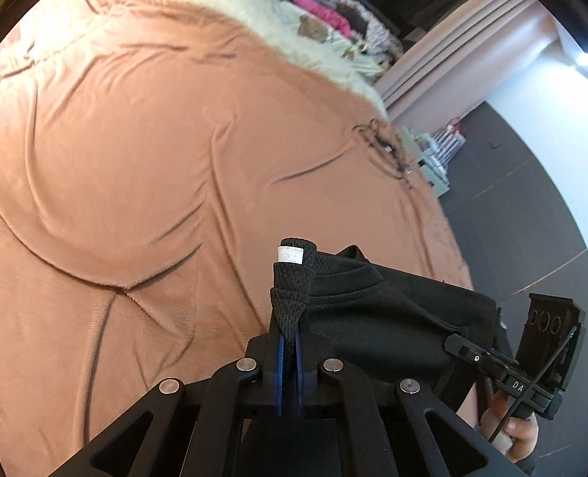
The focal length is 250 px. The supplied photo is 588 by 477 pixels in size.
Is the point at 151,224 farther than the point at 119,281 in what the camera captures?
Yes

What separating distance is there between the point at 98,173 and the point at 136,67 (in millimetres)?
257

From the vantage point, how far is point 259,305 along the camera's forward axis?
0.220 m

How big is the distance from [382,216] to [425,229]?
21.0 centimetres

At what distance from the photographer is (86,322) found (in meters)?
0.126

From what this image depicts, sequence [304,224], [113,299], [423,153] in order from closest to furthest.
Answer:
[113,299], [304,224], [423,153]

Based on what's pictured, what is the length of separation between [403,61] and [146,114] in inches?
57.86

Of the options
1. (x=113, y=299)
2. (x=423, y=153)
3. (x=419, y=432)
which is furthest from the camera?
(x=423, y=153)

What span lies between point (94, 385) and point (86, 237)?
11.6 centimetres

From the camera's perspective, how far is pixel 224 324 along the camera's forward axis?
0.196m

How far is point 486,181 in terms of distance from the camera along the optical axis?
125.0cm

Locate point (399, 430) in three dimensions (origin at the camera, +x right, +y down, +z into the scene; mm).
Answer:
(30, 53, 49)

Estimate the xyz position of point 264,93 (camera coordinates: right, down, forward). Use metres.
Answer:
(-0.058, -0.301, 0.450)

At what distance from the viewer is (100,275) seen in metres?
0.145

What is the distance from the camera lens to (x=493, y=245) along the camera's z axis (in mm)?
1165

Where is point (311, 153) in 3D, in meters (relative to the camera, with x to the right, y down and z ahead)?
(0.031, -0.150, 0.419)

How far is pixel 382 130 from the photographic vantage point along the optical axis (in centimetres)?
75.3

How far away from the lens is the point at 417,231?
0.551 metres

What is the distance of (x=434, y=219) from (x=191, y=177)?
712 mm

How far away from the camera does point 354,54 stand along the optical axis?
114.5 cm

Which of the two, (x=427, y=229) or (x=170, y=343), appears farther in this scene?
(x=427, y=229)

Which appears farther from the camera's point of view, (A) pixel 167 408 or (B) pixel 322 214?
(B) pixel 322 214

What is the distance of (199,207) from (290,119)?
30.4 cm
